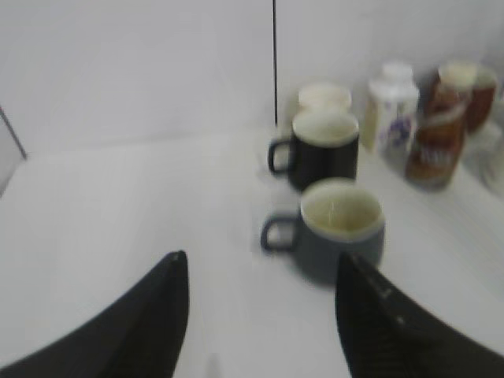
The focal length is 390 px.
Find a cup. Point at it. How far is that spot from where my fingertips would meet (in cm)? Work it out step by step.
Where the fingertips would meet: pixel (260, 290), depth ~ 12.0 cm
Cup: pixel (323, 143), depth ~ 44.8 cm
Ahead = object depth - fingertip depth = 44.8 - 12.0 = 32.8 cm
Right of the fingertips ~ 8.0 cm
Down from the fingertips ~ -7.3 cm
Total distance = sqrt(ahead**2 + right**2 + down**2) = sqrt(32.8**2 + 8.0**2 + (-7.3)**2) = 34.5 cm
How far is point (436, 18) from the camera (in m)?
0.573
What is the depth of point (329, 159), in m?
0.458
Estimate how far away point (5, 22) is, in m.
0.482
